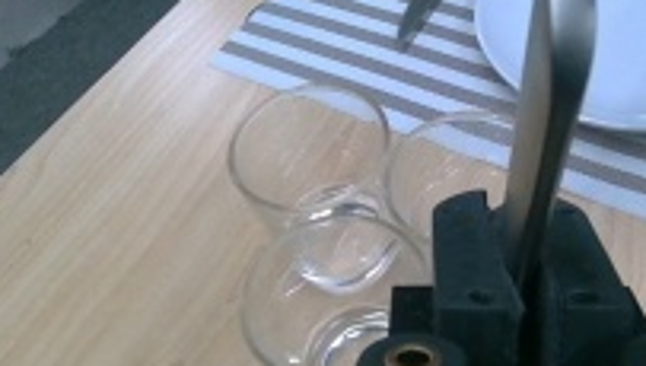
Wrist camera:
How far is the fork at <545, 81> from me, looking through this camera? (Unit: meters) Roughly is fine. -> That's 0.07 meters.
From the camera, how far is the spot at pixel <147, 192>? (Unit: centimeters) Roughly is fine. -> It's about 43 centimeters away.
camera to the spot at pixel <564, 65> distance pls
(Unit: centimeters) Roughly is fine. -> It's about 7 centimeters away.
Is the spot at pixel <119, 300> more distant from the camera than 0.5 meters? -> No.
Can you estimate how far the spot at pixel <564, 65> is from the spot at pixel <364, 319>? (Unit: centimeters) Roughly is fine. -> They're about 28 centimeters apart.
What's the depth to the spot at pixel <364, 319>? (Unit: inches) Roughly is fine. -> About 13 inches.
